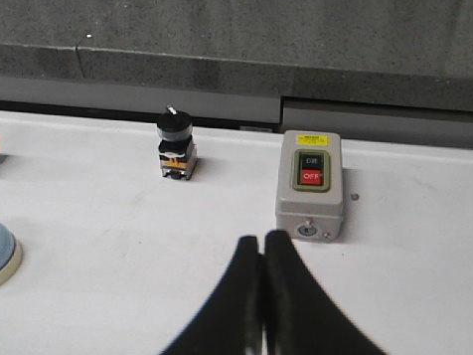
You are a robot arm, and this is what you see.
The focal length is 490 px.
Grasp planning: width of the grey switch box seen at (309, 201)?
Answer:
Maybe 5.6 cm.
